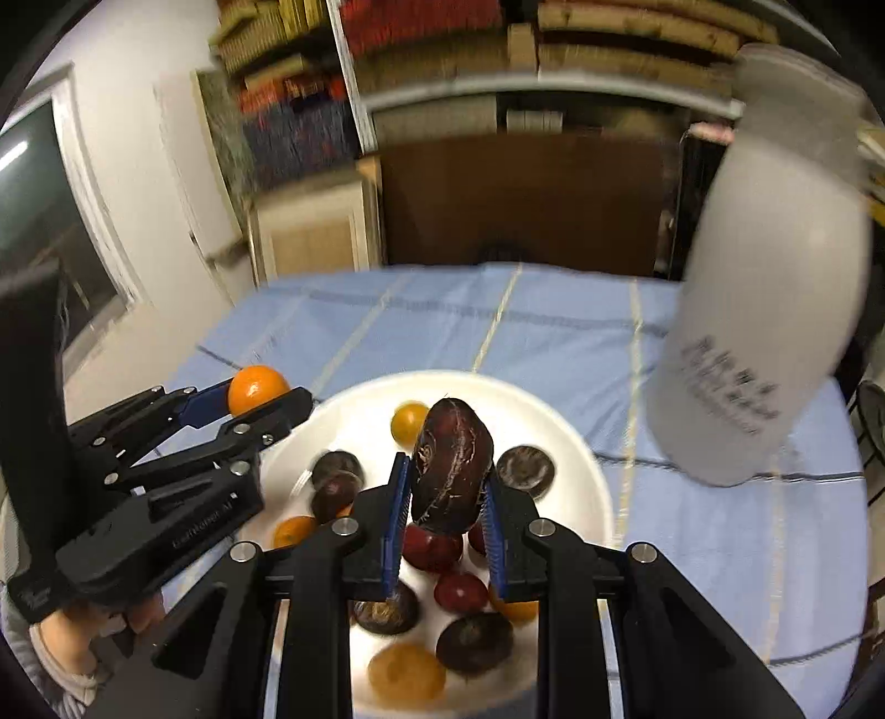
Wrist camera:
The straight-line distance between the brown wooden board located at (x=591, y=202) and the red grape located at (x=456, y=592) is 949 mm.
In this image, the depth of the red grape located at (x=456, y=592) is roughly 165 mm.
